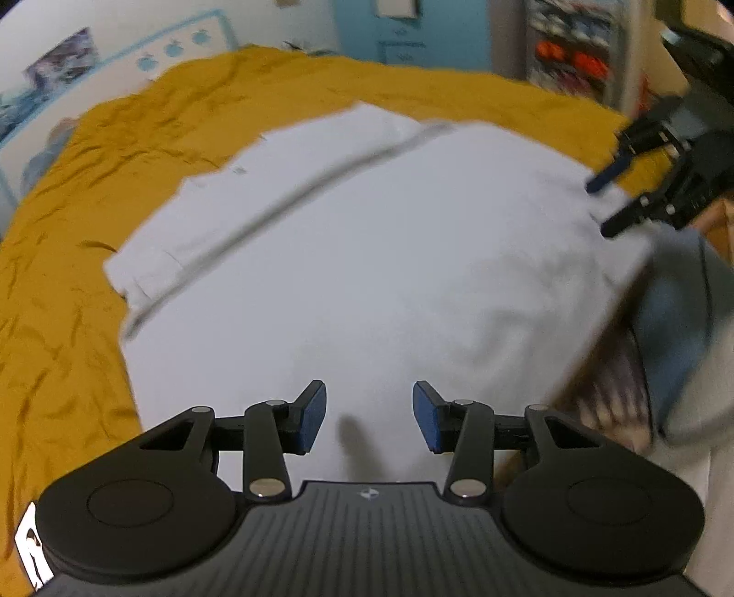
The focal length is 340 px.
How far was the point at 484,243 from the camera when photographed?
23.6 centimetres

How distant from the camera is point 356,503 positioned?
5.7 cm

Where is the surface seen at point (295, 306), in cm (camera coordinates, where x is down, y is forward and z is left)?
(0.1, 23.6, 5.3)

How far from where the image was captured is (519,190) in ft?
0.88

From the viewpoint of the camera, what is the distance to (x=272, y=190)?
1.217 ft

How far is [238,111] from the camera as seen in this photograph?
2.458ft

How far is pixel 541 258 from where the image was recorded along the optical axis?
220 millimetres

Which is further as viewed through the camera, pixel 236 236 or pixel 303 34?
pixel 303 34

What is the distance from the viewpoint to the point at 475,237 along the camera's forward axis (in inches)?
9.47

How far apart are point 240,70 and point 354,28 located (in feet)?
3.70

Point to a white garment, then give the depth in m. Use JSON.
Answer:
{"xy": [358, 256], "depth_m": 0.251}

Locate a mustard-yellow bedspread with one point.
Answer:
[69, 239]

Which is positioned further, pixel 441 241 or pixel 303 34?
pixel 303 34

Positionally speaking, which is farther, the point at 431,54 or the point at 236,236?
the point at 431,54

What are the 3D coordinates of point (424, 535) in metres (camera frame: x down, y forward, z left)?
(0.040, 0.049, -0.009)

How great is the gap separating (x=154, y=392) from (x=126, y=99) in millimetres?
1589

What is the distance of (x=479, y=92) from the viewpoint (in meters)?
0.55

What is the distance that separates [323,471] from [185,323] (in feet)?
0.60

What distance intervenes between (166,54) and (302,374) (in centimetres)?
209.1
